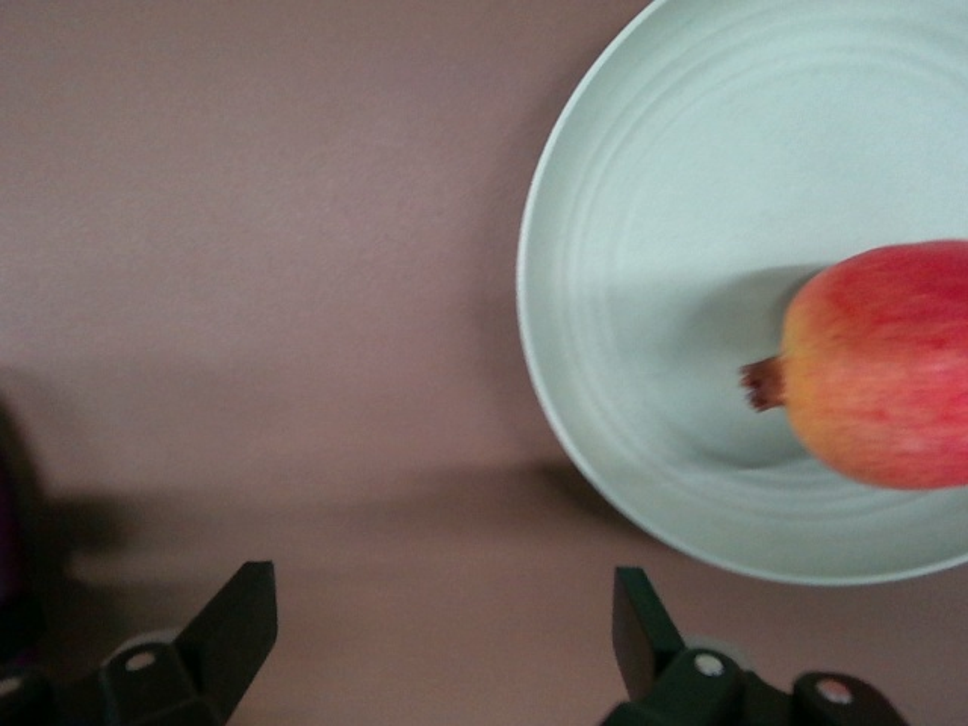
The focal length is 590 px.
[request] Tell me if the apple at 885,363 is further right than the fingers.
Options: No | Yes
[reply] Yes
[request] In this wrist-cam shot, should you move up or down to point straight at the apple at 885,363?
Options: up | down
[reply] up
